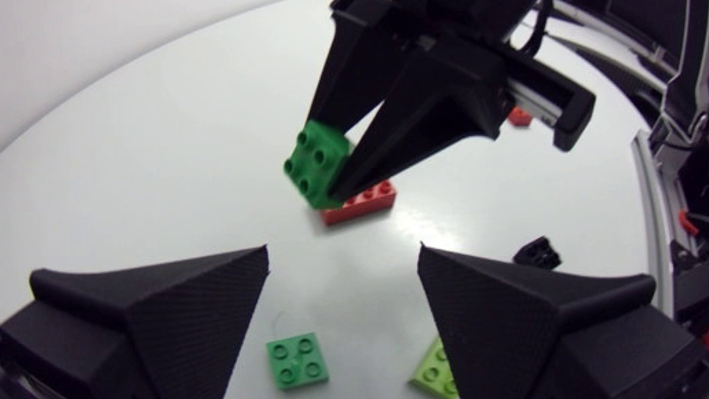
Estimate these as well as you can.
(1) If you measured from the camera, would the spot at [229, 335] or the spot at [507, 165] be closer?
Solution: The spot at [229, 335]
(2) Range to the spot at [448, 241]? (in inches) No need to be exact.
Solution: 10 inches
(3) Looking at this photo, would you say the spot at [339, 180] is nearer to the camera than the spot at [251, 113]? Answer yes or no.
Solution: Yes
